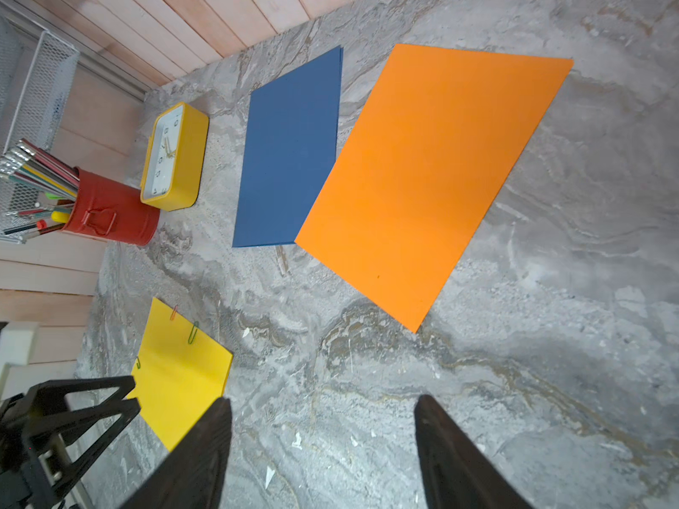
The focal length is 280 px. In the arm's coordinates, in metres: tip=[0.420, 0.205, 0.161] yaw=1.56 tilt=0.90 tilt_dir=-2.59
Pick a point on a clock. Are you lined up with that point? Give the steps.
Clock: pixel (174, 157)
Spot straight below the gripper: (438, 369)
Offset right in the picture ≈ -0.337 m
Offset up in the picture ≈ 0.255 m
Picture right, in the arm's axes = (cos(yaw), sin(yaw)) = (cos(1.56), sin(1.56)) = (0.011, 1.000)
Picture up, in the arm's axes = (-sin(yaw), cos(yaw)) = (-1.000, 0.011)
Move = offset right * picture right + offset up * picture up = -0.337 * (0.011, 1.000) + 0.255 * (-1.000, 0.011) = (-0.259, -0.334) m
Target = tip + move = (0.420, 0.205) + (-0.259, -0.334) = (0.161, -0.129) m
Distance to move = sqrt((-0.259)^2 + (-0.334)^2) = 0.423 m
Lined up (within 0.02 m)? 0.423 >= 0.02, so no
